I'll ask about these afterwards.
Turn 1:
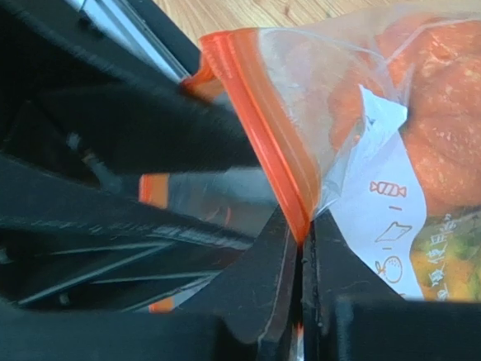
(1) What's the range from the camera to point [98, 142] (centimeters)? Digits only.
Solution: 18.5
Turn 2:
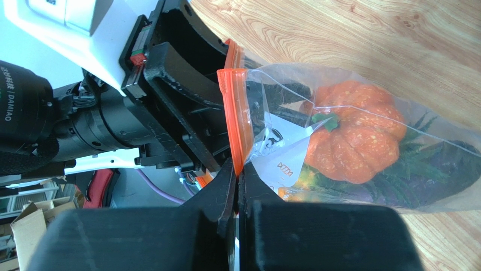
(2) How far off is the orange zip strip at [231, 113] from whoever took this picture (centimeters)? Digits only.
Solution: 12.3
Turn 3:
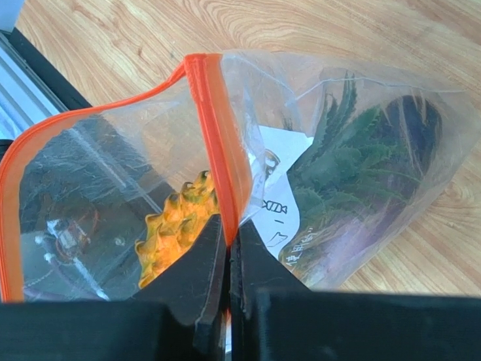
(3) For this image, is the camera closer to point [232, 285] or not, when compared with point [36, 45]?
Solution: Yes
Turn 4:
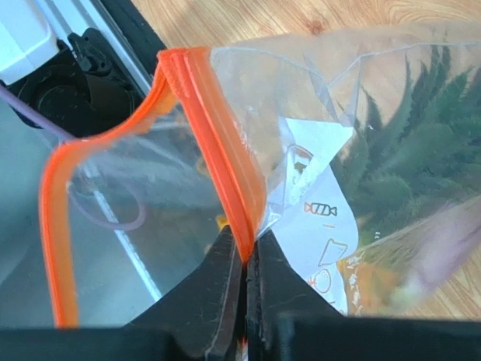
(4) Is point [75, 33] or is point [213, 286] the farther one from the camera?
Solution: point [75, 33]
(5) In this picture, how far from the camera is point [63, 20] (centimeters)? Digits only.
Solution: 56.9
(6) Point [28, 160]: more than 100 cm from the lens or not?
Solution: No
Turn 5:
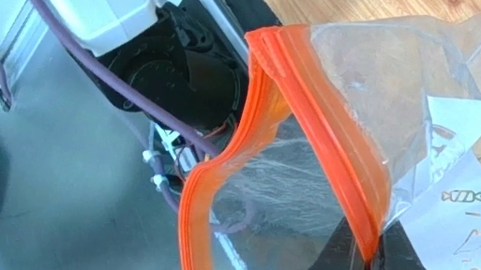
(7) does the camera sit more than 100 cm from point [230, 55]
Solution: No
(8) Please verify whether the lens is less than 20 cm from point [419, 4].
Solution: No
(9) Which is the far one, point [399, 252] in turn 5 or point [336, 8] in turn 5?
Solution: point [336, 8] in turn 5
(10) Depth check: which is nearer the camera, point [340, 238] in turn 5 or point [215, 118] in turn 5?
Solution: point [340, 238] in turn 5
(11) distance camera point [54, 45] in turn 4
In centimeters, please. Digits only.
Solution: 37.4
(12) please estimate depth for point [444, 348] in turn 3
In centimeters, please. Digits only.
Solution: 3.2
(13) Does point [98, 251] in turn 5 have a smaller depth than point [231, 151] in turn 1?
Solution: No
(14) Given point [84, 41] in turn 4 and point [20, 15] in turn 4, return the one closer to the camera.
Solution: point [20, 15] in turn 4
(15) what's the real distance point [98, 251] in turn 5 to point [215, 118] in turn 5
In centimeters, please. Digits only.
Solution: 23.4
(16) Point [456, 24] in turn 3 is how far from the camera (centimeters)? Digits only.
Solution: 30.8
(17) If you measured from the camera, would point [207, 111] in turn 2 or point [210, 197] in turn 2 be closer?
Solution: point [210, 197] in turn 2
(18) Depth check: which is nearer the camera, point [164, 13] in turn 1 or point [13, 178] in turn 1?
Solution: point [13, 178] in turn 1
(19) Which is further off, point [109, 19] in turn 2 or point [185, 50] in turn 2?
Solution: point [185, 50] in turn 2
